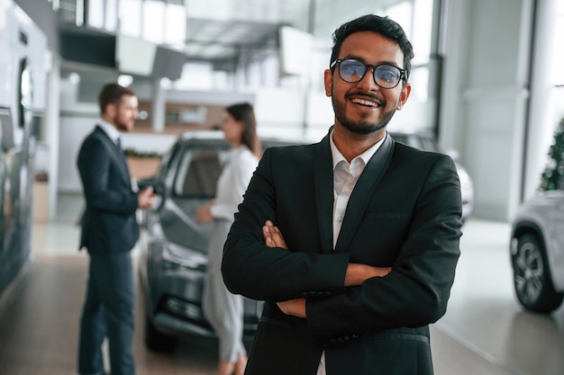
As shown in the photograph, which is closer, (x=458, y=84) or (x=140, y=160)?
(x=140, y=160)

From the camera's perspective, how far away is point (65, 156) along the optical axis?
59.5 ft

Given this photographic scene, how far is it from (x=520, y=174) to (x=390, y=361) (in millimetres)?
14893

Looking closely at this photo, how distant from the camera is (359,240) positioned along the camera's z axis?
173 cm

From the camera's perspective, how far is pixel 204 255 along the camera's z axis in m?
4.68

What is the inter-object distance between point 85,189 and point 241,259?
231 cm

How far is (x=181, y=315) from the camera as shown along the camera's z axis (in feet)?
15.3

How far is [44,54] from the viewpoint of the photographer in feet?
27.7

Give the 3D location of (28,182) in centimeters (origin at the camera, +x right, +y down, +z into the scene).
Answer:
(-253, -5, 756)

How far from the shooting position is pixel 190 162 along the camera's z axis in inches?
221

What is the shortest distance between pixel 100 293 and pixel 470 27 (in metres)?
16.3

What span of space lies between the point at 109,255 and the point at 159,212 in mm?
1370

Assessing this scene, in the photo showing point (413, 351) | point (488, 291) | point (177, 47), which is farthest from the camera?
point (177, 47)

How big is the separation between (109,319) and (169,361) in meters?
1.02

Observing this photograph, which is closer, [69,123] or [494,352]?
[494,352]

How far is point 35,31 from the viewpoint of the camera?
289 inches

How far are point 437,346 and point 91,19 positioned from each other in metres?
9.28

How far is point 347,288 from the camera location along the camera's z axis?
5.75 ft

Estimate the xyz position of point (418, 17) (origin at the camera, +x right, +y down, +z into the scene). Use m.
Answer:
(3.34, -4.17, 18.56)

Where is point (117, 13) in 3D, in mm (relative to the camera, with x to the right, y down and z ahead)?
(-3061, -3254, 14109)

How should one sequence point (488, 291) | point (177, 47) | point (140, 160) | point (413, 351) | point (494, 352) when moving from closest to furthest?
point (413, 351), point (494, 352), point (488, 291), point (140, 160), point (177, 47)

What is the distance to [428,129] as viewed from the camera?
64.3 ft

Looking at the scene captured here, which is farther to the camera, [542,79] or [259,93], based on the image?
[259,93]
